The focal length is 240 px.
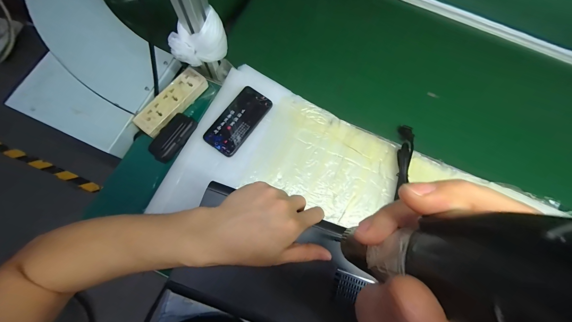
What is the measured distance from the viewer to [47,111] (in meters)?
0.539

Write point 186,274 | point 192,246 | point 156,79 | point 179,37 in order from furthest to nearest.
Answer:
1. point 156,79
2. point 179,37
3. point 186,274
4. point 192,246

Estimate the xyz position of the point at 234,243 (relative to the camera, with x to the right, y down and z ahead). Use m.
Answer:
(-0.051, 0.082, 0.242)

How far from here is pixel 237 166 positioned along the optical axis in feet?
1.672

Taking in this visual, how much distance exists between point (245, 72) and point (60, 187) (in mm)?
1378

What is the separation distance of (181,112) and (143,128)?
8.2cm

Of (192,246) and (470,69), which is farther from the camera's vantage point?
(470,69)

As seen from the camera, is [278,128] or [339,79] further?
[339,79]

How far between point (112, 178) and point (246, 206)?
0.404 m

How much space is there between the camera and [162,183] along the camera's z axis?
0.493 m

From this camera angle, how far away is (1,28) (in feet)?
4.737

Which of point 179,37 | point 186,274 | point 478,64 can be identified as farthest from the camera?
point 478,64

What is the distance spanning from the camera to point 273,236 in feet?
0.813

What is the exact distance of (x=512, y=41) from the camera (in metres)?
0.684

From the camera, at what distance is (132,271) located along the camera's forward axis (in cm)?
26.7

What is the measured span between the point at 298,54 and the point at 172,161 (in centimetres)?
45.7

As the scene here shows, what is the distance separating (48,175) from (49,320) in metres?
1.503

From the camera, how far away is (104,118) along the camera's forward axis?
62.7 centimetres

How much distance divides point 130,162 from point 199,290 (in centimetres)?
34.4

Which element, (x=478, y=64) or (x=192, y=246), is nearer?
(x=192, y=246)

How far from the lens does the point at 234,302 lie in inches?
11.83

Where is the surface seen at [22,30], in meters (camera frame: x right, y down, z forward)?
(-1.561, -0.772, 1.449)

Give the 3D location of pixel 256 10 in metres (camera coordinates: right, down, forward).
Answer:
(-0.078, -0.402, 0.652)
